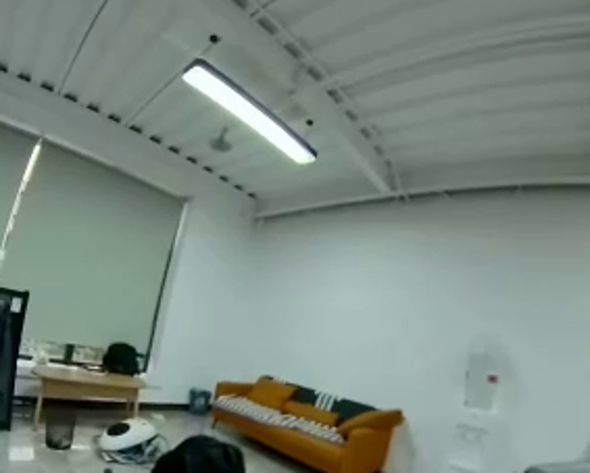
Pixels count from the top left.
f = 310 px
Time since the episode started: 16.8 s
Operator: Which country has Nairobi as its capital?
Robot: Kenya
Operator: Can you tell me whether point <53, 274> or point <378, 442> is closer to the camera?
Robot: point <378, 442>
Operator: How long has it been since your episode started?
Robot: It has been 16.8 s since the episode started.
Operator: Report the depth value at the spot at <194, 467>. Round it.
Robot: ~0.4 meters
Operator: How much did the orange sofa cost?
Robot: Can't tell from the photo.
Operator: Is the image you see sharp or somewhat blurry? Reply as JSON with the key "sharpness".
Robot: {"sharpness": "somewhat blurry"}
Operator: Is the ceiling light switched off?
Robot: No, the ceiling light is on.
